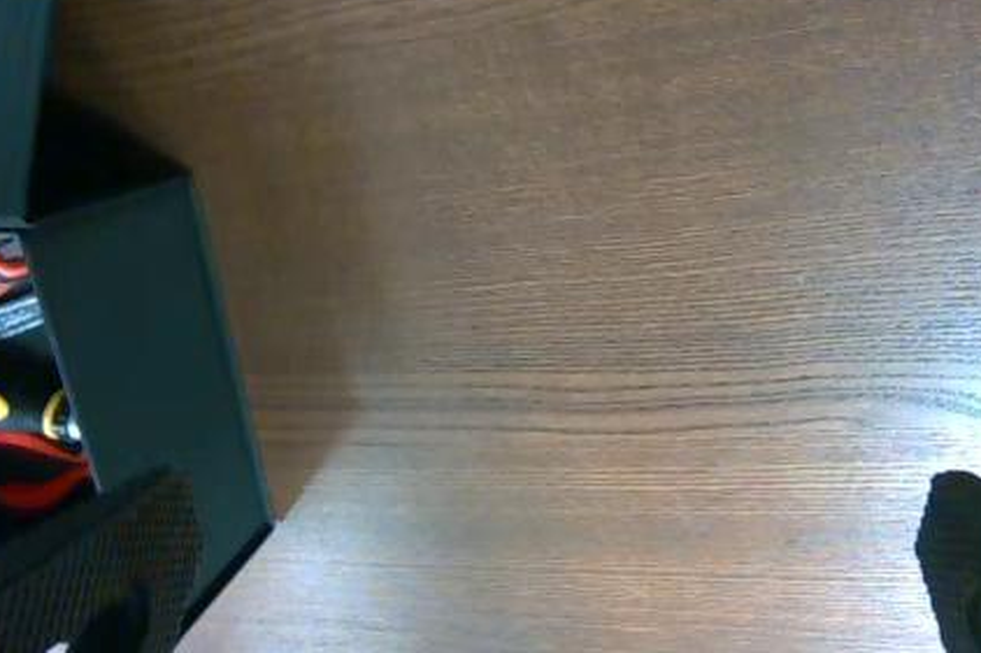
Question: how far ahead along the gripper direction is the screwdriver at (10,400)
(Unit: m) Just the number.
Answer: 0.210

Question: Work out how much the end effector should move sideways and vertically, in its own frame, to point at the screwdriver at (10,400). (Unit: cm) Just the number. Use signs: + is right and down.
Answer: [-25.6, 14.5]

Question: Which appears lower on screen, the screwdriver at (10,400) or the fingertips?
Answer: the fingertips

